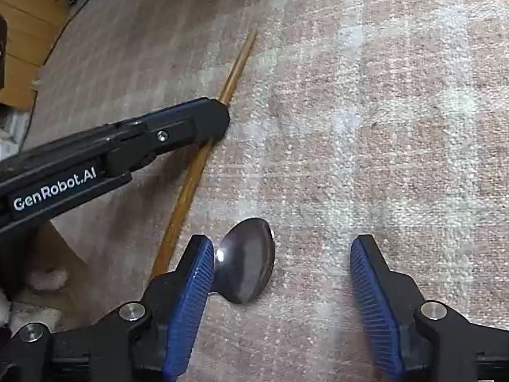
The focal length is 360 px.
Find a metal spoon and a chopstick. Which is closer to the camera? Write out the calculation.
Metal spoon: at (246, 268), depth: about 14.5 cm
Chopstick: at (236, 72), depth: about 19.0 cm
Depths: 14.5 < 19.0
Closer to the camera: metal spoon
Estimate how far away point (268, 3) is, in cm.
19.4
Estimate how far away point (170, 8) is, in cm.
27.1
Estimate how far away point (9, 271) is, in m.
0.120
